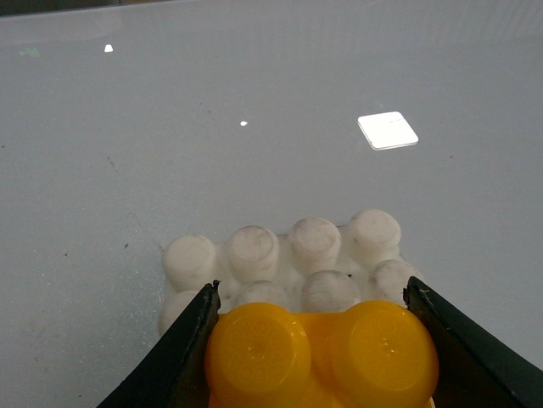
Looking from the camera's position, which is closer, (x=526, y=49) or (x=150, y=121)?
(x=150, y=121)

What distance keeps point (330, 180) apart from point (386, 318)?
0.17 m

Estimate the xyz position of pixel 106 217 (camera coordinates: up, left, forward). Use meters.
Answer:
(-0.005, 0.108, 0.221)

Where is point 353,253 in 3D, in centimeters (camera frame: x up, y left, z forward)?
(-2.1, -3.8, 15.8)

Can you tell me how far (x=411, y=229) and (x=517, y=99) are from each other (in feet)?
0.65

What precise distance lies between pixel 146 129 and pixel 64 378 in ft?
0.63

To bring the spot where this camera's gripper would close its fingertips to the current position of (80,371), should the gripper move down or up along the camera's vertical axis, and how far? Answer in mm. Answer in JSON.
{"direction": "down", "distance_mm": 56}

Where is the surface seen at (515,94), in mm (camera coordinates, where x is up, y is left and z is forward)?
(104, -222, 305)

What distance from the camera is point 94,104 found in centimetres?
30.7

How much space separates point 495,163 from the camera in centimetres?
24.8

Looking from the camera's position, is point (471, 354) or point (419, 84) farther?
point (419, 84)

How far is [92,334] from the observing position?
6.77 inches

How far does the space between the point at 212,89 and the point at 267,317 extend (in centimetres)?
28.2

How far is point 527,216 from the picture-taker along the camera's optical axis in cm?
21.7

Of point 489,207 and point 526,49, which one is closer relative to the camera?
point 489,207

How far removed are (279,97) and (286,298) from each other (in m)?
0.22

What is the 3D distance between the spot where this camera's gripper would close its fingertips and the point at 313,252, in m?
0.05

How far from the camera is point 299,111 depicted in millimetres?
294

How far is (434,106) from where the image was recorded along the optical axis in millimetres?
296

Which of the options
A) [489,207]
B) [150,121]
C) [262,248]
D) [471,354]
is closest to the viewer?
[471,354]

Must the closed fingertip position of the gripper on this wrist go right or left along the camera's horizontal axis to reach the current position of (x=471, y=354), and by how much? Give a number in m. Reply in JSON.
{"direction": "right", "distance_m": 0.032}

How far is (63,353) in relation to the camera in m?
0.17

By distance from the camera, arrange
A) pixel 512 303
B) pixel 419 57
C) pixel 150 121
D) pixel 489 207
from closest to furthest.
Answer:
pixel 512 303
pixel 489 207
pixel 150 121
pixel 419 57

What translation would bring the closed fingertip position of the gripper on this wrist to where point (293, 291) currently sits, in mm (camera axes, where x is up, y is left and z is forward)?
(-15, -1, 47)

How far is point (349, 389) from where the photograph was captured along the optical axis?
73mm

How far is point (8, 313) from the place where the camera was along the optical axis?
18.0 centimetres

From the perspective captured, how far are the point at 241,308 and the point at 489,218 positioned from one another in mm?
199
